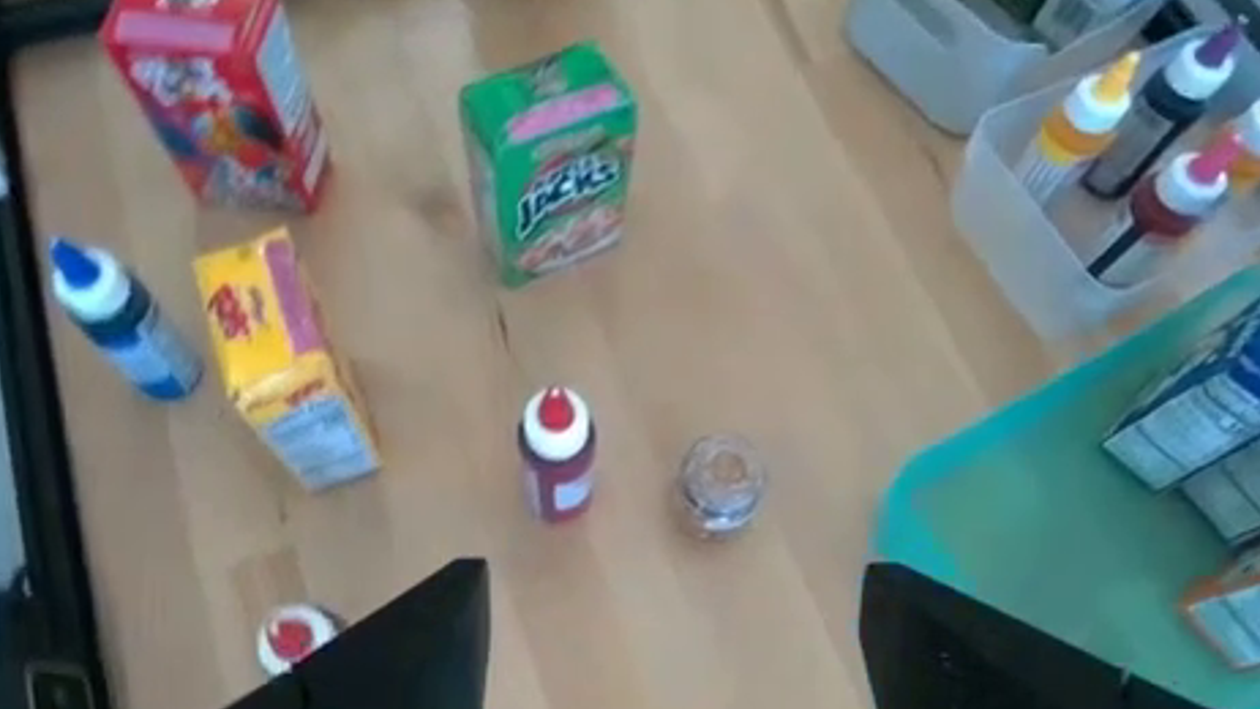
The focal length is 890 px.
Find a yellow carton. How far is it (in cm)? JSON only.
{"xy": [287, 374], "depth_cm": 34.5}
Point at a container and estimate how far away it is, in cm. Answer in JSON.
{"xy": [1026, 238], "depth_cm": 47.6}
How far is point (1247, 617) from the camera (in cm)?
40.6
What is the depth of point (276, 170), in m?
0.48
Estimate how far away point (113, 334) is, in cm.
40.4
